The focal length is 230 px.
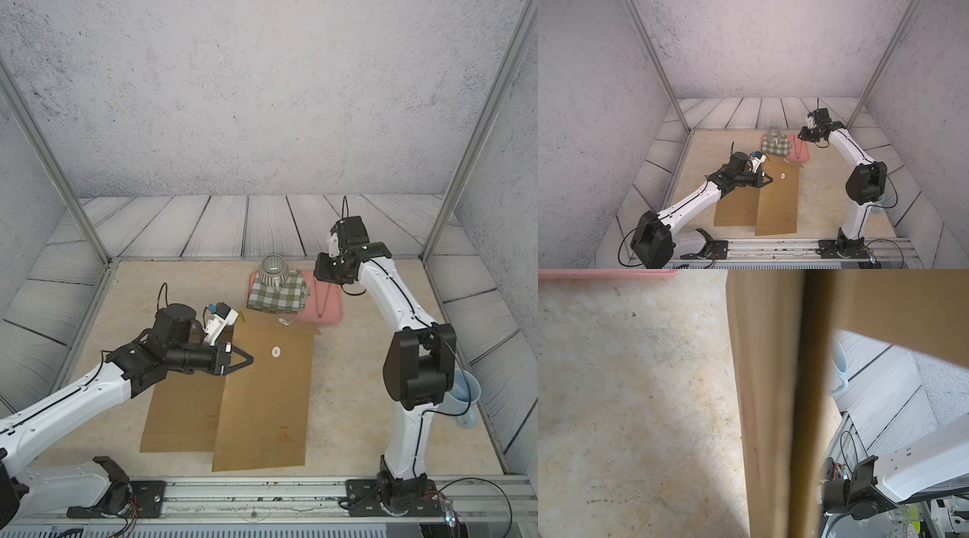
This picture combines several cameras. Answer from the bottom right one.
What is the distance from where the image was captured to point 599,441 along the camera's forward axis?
23.5cm

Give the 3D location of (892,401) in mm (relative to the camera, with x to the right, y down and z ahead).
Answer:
(400, -5, 647)

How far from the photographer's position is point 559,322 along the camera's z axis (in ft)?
0.795

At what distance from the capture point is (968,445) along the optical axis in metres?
0.265

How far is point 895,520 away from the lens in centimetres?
70.3

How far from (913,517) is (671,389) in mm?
824

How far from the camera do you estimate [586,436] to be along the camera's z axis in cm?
22.9

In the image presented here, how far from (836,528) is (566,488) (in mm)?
488

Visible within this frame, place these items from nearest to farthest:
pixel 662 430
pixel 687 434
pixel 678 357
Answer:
pixel 662 430 → pixel 687 434 → pixel 678 357

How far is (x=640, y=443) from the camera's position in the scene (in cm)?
26.1

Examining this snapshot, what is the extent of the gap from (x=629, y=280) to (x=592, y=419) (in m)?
0.180

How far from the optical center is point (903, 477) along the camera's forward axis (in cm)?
33.1

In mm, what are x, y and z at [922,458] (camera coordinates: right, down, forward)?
(238, 72, 308)

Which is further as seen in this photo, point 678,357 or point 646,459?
point 678,357

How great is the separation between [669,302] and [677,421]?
16.7 centimetres

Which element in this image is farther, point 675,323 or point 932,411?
point 932,411

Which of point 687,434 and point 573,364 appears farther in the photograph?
point 687,434

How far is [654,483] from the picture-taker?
10.19 inches

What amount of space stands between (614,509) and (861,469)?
0.377 metres

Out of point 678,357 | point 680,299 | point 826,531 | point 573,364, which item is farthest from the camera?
point 826,531

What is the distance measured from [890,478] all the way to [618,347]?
412 millimetres

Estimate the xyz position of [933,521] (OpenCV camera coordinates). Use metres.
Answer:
(0.867, 0.533, 1.032)

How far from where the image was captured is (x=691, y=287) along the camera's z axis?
0.387 m
